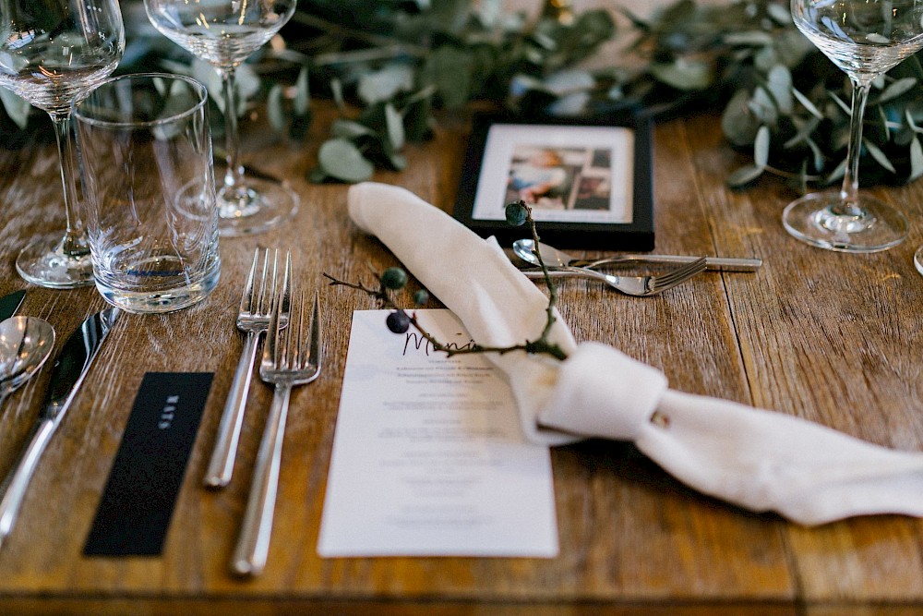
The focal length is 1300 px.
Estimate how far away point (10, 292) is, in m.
0.780
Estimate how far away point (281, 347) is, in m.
0.712
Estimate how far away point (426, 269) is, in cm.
76.4
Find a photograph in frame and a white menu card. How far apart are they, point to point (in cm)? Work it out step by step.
Photograph in frame: at (560, 181), depth ≈ 86.5 cm
White menu card: at (432, 452), depth ≈ 65.0 cm
Gap in the image plane ≈ 17.6 cm
Depth gap = 86.5 − 65.0 = 21.5 cm
Straight-line distance = √(gap in the image plane² + depth gap²) = √(17.6² + 21.5²) = 27.8 cm
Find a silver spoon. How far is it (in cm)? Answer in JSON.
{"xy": [570, 259], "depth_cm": 79.1}
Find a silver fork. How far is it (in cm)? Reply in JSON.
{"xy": [283, 374], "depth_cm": 69.4}
